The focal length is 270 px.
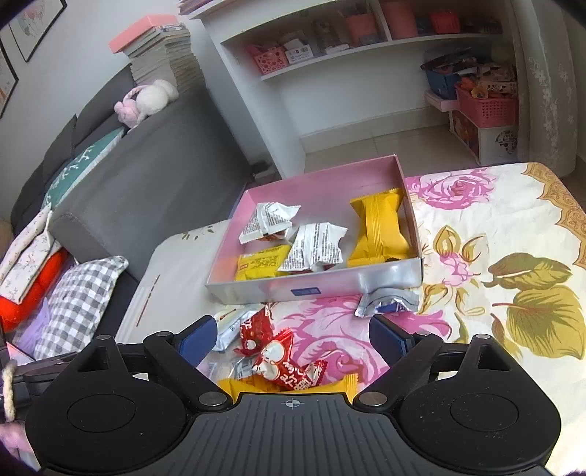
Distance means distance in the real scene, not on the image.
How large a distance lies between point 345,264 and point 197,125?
825 mm

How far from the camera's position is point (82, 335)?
0.377 meters

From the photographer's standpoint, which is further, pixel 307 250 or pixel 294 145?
pixel 294 145

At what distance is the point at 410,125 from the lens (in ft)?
3.479

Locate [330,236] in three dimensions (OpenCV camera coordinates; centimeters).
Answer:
(4.2, -1.9, 31.3)

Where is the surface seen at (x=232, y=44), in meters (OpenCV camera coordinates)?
(-0.186, -0.635, 0.638)

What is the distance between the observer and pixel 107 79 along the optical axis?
859 millimetres

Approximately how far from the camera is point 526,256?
8.85 inches

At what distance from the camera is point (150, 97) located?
67.6cm

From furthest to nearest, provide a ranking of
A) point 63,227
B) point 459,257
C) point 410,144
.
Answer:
point 410,144 > point 63,227 > point 459,257

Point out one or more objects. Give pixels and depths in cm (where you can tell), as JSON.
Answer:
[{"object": "flowered tablecloth", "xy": [513, 227], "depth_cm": 25.5}, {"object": "small silver packet", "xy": [388, 301], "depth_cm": 24.5}, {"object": "pink-lined box", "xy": [397, 172]}, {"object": "tall yellow packet", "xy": [379, 230], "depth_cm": 27.8}]

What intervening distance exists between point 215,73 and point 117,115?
1.442 feet

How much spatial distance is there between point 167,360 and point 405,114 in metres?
1.275

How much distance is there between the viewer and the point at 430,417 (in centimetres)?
4.6

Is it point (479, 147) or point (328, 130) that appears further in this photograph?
point (328, 130)

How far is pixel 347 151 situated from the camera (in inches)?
44.61

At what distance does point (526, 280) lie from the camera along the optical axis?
0.692 feet

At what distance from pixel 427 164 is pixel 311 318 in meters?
0.860
